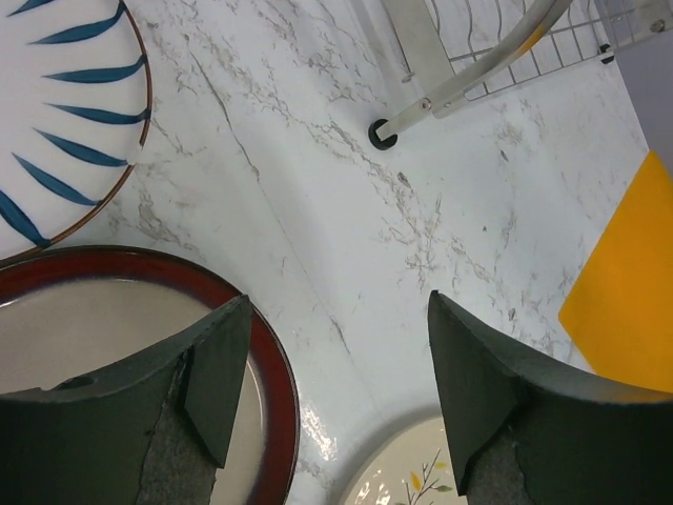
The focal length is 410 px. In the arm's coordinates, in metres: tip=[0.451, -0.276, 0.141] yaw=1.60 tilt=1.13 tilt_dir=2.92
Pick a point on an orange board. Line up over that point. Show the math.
Orange board: pixel (615, 315)
Going straight down, the gripper lands at: (248, 317)
Offset right in the image ~ 0.412 m
Offset up in the image ~ 0.006 m
Image right, in the arm's axes = (cos(yaw), sin(yaw)) = (cos(1.60), sin(1.60)) = (-0.029, 1.000)
Image up, in the arm's axes = (-sin(yaw), cos(yaw)) = (-1.000, -0.029)
Move = offset right * image right + offset up * image up = 0.412 * (-0.029, 1.000) + 0.006 * (-1.000, -0.029) = (-0.018, 0.412) m
New position = tip + move = (0.451, -0.276) + (-0.018, 0.412) = (0.433, 0.136) m
Length of the move = sqrt((-0.018)**2 + 0.412**2) = 0.412 m
Lined up before moving (within 0.02 m)? 0.412 >= 0.02, so no
